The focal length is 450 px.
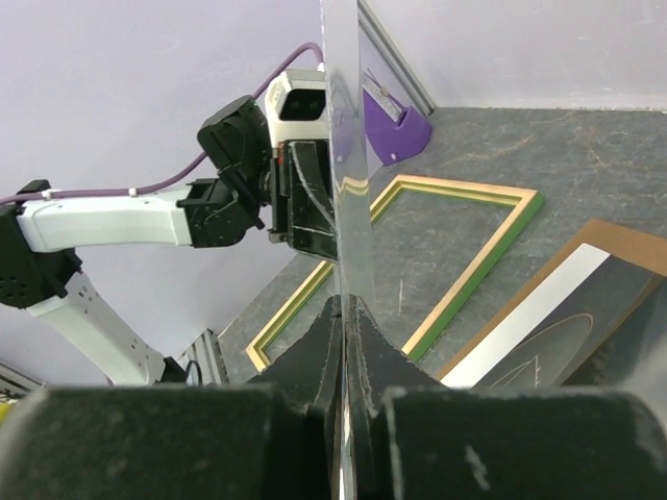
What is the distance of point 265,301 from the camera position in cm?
93.3

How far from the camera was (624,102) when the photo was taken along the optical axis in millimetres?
606

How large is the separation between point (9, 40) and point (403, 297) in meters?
0.766

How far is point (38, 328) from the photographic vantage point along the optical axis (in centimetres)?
90.4

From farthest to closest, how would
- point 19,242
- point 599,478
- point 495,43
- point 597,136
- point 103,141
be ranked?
1. point 103,141
2. point 495,43
3. point 597,136
4. point 19,242
5. point 599,478

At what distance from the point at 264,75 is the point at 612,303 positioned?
2.492ft

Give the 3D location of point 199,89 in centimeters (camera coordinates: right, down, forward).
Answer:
(-25.8, -31.2, 88.0)

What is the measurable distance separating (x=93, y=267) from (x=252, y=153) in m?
0.612

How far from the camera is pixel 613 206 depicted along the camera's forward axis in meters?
0.501

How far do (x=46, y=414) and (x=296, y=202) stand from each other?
1.234 ft

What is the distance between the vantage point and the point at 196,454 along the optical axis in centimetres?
3.1

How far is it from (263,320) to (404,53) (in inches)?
25.03

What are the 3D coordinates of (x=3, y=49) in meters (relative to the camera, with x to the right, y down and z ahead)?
(-0.543, -0.331, 0.758)

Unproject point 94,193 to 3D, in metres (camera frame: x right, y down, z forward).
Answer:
(-0.274, -0.065, 0.525)

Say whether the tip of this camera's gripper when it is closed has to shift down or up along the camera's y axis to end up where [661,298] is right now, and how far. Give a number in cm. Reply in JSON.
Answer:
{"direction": "down", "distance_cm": 2.5}

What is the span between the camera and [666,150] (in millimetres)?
503

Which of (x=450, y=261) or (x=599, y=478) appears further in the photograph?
(x=450, y=261)

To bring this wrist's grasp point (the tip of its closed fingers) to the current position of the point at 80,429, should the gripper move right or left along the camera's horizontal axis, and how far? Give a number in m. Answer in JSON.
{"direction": "left", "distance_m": 0.022}

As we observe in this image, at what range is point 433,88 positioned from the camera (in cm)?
98.0

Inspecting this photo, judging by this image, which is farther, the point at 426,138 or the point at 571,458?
the point at 426,138

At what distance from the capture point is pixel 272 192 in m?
0.426

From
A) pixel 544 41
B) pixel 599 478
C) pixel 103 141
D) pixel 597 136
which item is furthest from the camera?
pixel 103 141

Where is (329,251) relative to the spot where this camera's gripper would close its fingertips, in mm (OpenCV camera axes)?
(-7, -16, 243)

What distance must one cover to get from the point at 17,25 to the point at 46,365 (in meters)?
0.633

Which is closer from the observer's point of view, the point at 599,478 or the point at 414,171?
the point at 599,478

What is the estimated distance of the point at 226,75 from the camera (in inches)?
35.05

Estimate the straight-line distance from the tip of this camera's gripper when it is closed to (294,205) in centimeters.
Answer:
26.4
